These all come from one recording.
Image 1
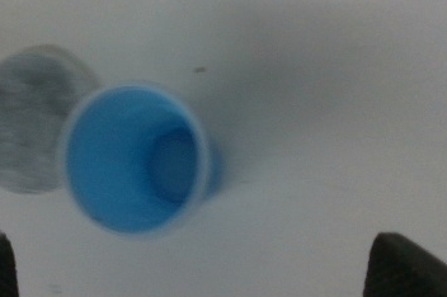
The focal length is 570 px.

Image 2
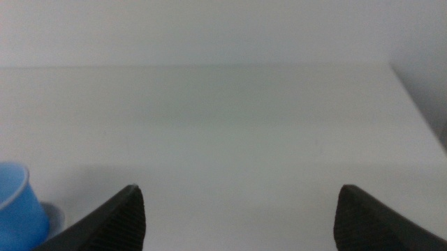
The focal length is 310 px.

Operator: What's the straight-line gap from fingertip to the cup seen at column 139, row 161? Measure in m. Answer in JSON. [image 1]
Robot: {"answer_m": 0.197}
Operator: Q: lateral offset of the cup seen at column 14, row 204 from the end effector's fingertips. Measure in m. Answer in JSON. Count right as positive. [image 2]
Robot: {"right_m": -0.186}
